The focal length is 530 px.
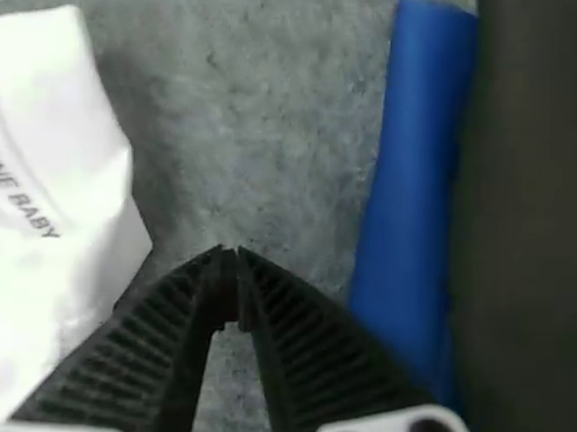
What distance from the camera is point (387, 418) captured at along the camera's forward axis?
8.0 centimetres

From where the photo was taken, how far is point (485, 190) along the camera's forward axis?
10.2 cm

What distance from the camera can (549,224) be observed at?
10.1 centimetres

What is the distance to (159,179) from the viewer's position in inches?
4.91

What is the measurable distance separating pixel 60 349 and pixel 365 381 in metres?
0.069

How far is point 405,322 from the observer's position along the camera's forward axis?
4.50 inches

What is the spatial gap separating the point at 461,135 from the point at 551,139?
0.053ft

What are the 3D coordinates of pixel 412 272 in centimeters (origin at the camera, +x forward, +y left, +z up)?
(11.3, -2.6, -1.2)

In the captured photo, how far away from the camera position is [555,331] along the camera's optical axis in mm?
102

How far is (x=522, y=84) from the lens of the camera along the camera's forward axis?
0.098 meters

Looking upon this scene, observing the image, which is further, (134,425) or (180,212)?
(180,212)

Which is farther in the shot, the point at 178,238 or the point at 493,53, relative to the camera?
the point at 178,238

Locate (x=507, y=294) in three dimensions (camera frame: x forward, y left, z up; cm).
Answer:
(10.2, -4.1, -1.4)

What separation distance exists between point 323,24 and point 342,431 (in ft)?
0.292

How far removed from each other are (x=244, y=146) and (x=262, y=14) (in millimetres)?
31

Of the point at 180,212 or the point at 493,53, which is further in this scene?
the point at 180,212

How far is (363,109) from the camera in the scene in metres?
0.128

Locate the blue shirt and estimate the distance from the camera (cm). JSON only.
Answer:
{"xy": [409, 176], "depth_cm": 11.1}
